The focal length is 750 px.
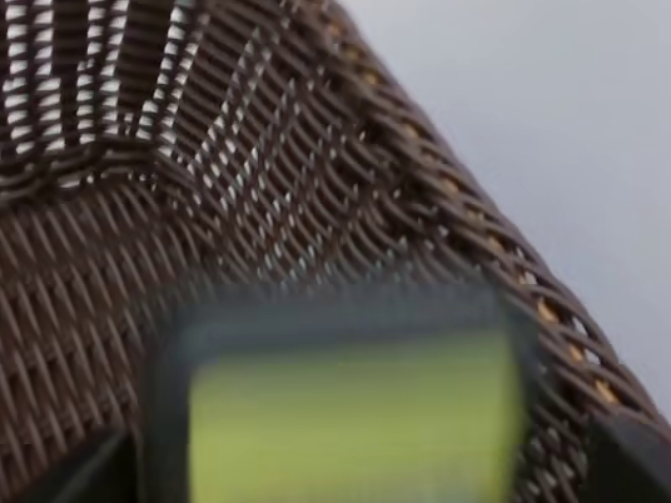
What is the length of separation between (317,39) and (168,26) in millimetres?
50

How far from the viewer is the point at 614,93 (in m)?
0.302

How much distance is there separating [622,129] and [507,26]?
0.064 m

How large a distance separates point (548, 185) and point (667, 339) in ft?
0.244

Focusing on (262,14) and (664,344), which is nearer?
(262,14)

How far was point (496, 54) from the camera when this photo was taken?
1.042 feet

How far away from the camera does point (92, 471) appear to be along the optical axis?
0.301 ft

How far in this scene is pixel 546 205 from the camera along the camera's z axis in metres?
0.307

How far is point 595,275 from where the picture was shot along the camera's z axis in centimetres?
29.7

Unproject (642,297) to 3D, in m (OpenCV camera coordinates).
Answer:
(0.117, 0.018, 0.290)

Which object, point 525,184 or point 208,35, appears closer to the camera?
point 208,35

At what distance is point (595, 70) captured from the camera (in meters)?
0.305

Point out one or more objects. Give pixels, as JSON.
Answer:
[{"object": "dark pump bottle", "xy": [351, 428]}]

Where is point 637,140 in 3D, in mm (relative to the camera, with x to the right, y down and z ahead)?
(117, -43, 296)

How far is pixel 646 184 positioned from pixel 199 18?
7.10 inches

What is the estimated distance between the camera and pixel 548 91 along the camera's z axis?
0.311 m

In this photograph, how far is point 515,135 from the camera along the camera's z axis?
314 mm
